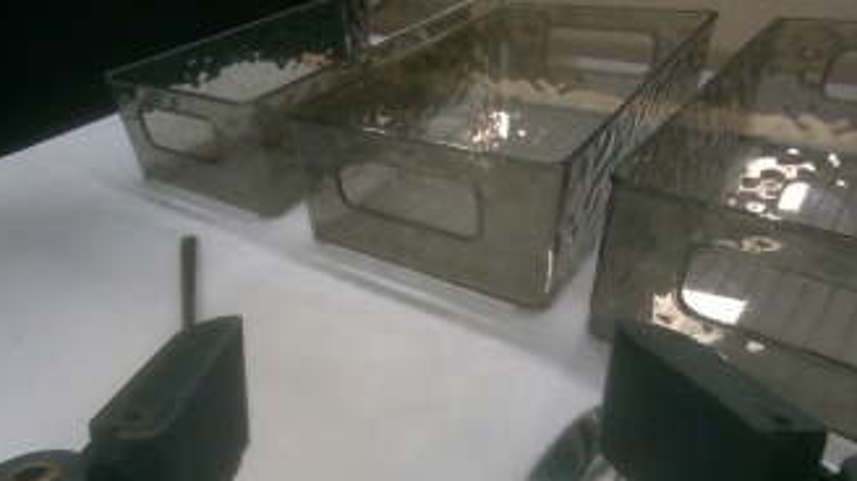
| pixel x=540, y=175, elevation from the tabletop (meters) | 0.07 |
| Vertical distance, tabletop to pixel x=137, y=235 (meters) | 0.00 |
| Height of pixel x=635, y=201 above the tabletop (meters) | 0.07 |
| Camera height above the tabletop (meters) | 0.18 |
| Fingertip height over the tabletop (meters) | 0.10 |
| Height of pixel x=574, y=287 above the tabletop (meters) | 0.00 |
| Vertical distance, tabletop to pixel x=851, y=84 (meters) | 0.04 |
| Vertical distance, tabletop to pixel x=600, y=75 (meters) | 0.03 |
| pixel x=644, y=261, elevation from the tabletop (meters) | 0.05 |
